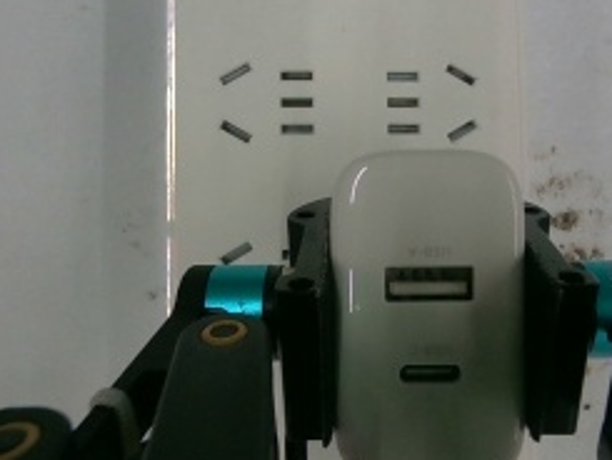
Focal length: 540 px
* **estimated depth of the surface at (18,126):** 15.8 cm
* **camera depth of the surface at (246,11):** 12.9 cm
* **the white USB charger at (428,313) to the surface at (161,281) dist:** 9.4 cm
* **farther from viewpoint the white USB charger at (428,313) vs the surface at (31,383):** The surface at (31,383)
